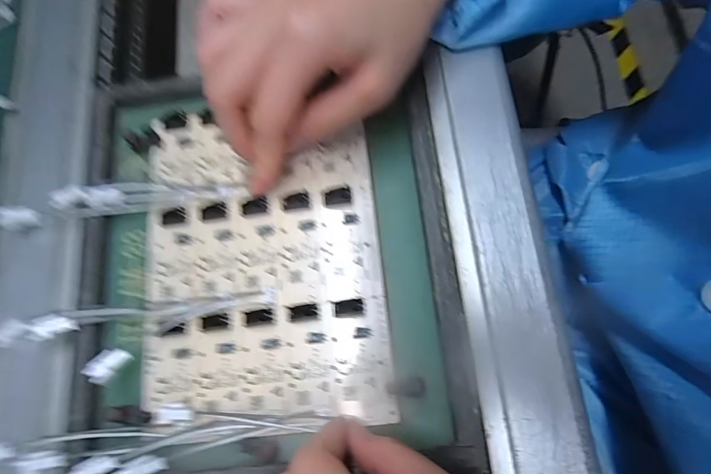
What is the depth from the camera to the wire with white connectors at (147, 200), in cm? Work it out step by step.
Opposite edges: (48, 204), (248, 190)
Real size across the view ≈ 11.5 cm
Apparent size = √((248 − 48)² + (204 − 190)²) = 200 px
Focal length ≈ 410 px
Depth = focal length × real size ÷ apparent size = 410 × 11.5 ÷ 200 = 23.6 cm
